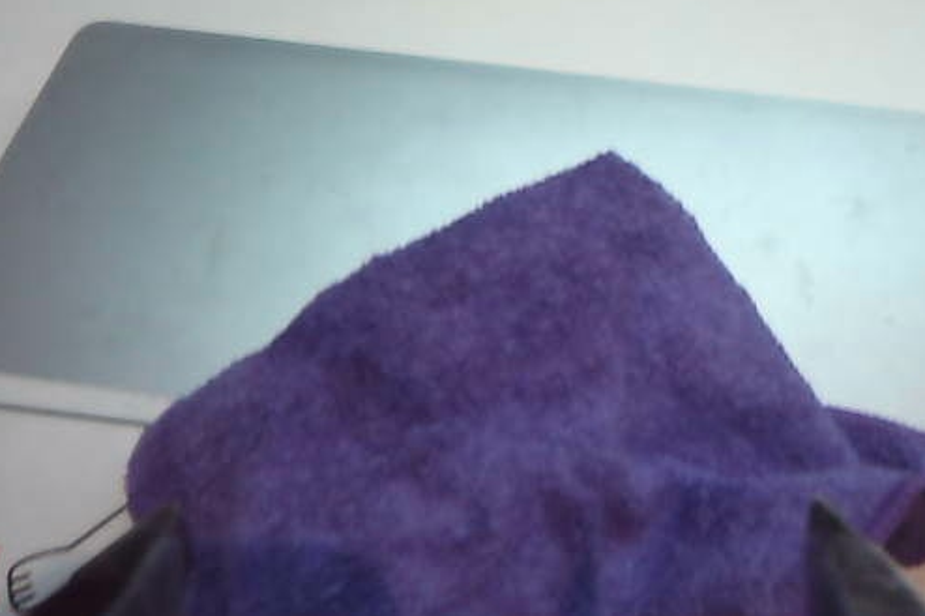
To get the laptop lid near (x=242, y=193) sliding away from the rag near (x=560, y=437), which side of it do I hit, left or right, camera view? right
With a gradient filter shading the lower part of the frame, which of the laptop lid near (x=242, y=193) or the rag near (x=560, y=437) receives heavier shading? the rag
If the image were rotated 90 degrees counterclockwise, would the laptop lid near (x=242, y=193) be above or below the rag near (x=560, y=437)? below
Suppose the lens is sharp at the distance of the rag near (x=560, y=437). Is the laptop lid near (x=242, y=193) blurry from being behind the focus or in front of the focus? behind the focus
